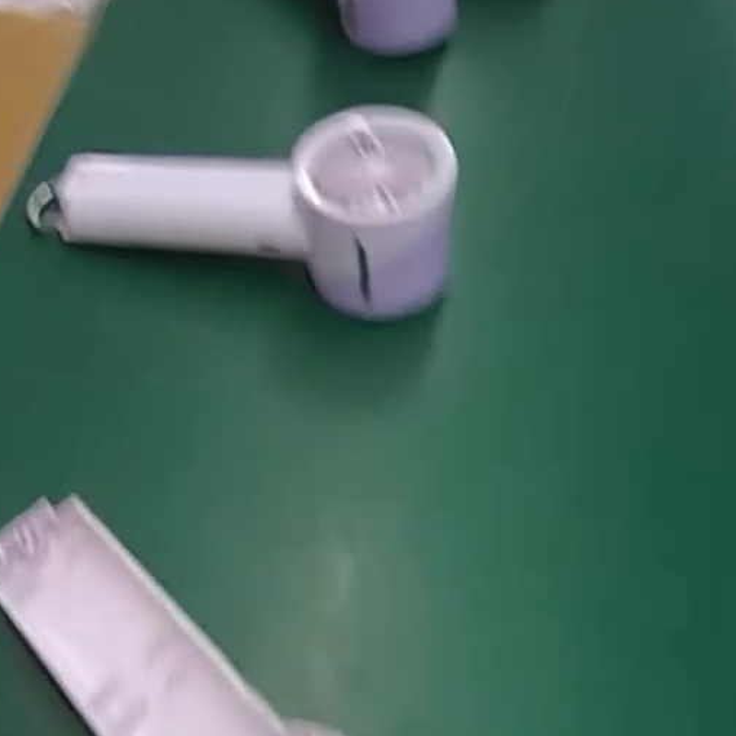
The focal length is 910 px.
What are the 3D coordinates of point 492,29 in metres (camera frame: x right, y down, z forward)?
(0.070, -0.204, 0.556)

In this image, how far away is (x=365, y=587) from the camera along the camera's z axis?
2.542 feet

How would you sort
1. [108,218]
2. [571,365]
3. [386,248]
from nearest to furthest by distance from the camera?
[386,248]
[108,218]
[571,365]

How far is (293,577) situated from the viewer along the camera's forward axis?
0.763 meters

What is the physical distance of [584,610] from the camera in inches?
30.72

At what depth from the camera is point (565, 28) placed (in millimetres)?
592

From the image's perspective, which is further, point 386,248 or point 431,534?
point 431,534

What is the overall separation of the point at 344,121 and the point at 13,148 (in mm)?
262

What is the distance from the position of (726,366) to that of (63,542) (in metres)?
0.539

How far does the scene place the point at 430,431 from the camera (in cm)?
74.0

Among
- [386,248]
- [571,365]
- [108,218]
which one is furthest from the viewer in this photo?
[571,365]

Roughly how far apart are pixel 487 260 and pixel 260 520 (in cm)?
27.5

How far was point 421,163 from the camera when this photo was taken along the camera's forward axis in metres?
0.375

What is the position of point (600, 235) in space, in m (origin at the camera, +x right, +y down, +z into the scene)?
(0.153, -0.094, 0.663)

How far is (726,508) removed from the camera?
0.752m

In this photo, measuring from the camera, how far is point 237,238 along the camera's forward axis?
394 millimetres

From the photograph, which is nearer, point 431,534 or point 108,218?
point 108,218

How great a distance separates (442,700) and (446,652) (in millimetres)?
37

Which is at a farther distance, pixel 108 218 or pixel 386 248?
pixel 108 218

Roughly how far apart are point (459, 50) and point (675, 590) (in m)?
0.454

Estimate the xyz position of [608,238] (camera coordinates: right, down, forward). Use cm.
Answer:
(15.9, -9.2, 66.4)

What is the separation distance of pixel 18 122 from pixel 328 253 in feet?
0.881

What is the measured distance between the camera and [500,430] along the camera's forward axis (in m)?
0.742
